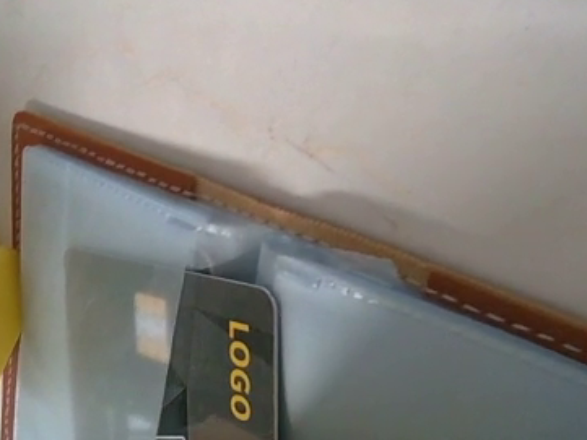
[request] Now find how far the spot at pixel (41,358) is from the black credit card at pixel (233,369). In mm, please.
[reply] 60 mm
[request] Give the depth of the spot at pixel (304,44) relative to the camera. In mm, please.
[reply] 94 mm
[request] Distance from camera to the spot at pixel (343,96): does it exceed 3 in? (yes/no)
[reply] yes
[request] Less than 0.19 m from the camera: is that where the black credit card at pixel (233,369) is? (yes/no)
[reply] yes
